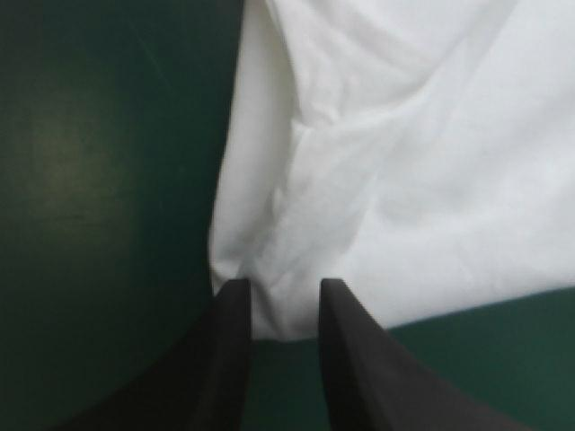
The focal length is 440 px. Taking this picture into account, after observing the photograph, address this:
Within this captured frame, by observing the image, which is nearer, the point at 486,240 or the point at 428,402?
the point at 428,402

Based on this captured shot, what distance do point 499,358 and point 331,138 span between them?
10.0 centimetres

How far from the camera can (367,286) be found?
130 millimetres

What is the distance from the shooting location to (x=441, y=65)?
0.396 ft

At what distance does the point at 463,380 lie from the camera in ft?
0.505

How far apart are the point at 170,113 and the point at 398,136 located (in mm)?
65

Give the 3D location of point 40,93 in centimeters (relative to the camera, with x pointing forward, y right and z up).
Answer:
(12.5, -6.7, 2.8)

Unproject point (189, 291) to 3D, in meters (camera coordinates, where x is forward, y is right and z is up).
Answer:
(0.139, -0.030, -0.031)

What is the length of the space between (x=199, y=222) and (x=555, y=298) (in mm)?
120

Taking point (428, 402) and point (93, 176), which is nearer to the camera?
point (428, 402)

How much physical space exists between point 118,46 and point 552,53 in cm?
12.0

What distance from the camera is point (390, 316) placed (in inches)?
5.25

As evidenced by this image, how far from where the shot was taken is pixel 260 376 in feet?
0.479

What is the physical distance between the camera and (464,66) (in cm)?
12.3

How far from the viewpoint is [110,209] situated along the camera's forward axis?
132 mm

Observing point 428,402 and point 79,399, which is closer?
point 428,402

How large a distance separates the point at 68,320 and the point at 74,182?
0.044 m

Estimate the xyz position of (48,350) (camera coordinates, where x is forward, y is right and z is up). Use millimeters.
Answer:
(141, -74, -49)

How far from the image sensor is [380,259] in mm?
130

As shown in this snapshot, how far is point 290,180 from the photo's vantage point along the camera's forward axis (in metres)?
0.121

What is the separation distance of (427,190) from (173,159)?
0.074 meters
